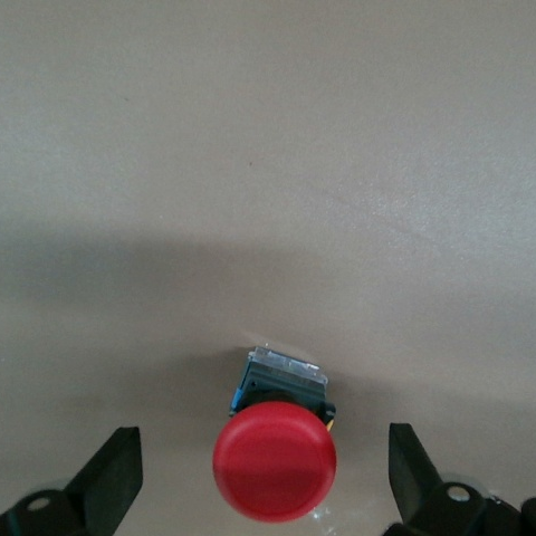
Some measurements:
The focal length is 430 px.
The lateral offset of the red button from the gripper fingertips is 4 mm right.
